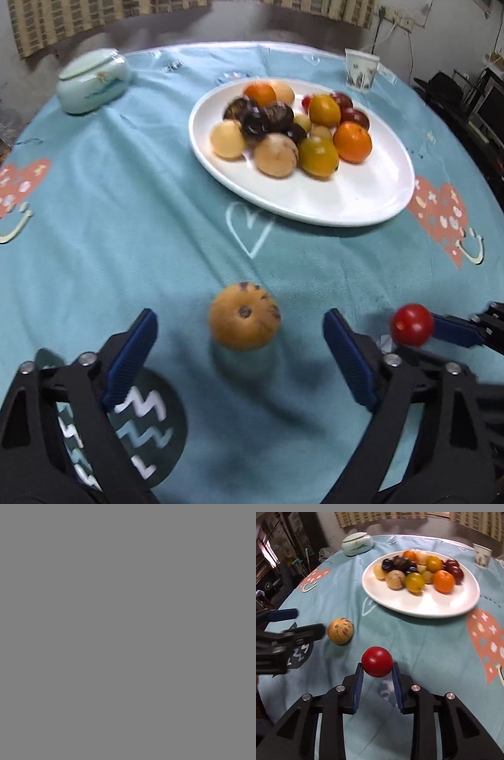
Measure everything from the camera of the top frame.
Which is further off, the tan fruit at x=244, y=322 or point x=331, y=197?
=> point x=331, y=197
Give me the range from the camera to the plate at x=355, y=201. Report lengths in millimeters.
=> ~213 millimeters
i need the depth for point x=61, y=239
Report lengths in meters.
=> ~0.170 meters
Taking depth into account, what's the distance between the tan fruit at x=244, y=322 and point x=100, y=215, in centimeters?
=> ~16.3 centimeters
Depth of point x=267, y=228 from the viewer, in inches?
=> ~7.6 inches
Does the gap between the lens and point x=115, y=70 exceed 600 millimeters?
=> no
